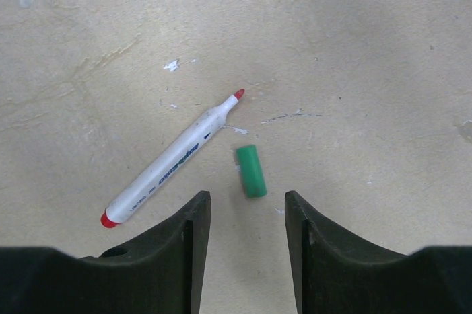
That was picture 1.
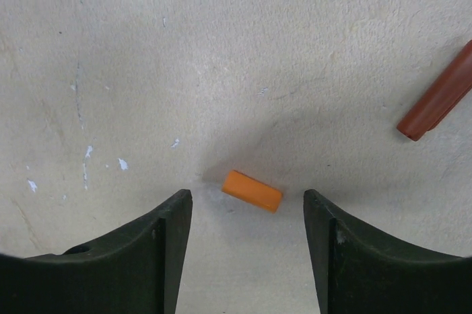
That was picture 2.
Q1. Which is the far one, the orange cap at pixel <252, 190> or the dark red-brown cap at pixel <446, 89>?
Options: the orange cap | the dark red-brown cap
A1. the orange cap

